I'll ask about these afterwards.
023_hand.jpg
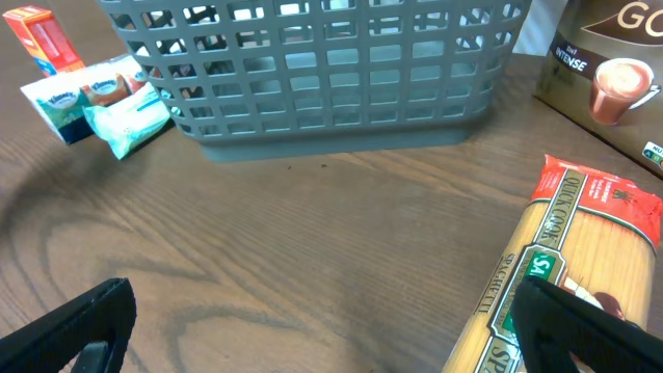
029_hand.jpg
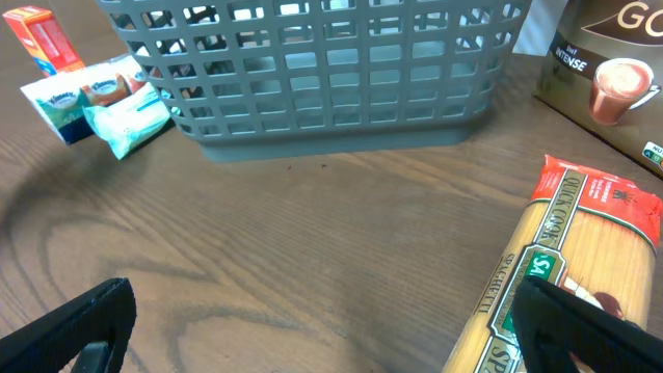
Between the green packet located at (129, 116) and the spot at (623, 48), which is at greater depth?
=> the green packet located at (129, 116)
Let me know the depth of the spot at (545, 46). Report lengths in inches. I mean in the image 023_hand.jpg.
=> 20.1 inches
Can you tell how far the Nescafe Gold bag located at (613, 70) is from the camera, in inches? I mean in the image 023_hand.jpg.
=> 12.5 inches
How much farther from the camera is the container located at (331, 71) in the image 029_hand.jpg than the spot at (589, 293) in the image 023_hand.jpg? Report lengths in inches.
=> 3.4 inches
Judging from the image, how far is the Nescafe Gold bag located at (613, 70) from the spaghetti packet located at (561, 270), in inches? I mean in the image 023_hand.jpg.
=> 8.8 inches
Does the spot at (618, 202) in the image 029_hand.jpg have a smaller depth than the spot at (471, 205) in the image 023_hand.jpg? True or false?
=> true
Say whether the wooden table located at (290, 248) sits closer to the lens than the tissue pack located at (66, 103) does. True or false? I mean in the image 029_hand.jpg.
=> true
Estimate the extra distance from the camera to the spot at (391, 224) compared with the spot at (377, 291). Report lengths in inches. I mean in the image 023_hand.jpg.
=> 1.8 inches
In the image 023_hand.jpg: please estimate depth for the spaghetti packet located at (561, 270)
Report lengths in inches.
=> 8.7 inches
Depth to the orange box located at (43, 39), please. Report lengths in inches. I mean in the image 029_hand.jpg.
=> 16.7 inches
